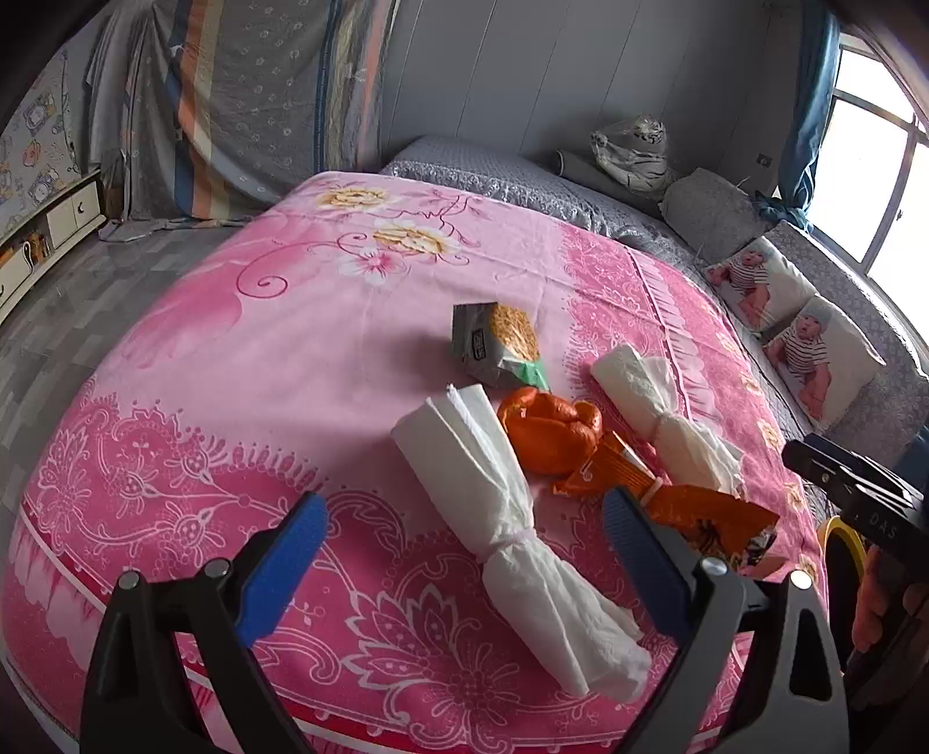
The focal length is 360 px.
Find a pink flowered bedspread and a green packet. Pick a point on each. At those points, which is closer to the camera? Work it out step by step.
Pink flowered bedspread: at (266, 383), depth ≈ 20.2 cm
Green packet: at (494, 344), depth ≈ 22.6 cm
Compare the depths: 20.2 < 22.6
Closer: pink flowered bedspread
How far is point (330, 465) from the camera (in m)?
0.18
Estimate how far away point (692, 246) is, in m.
1.49
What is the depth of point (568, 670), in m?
0.10
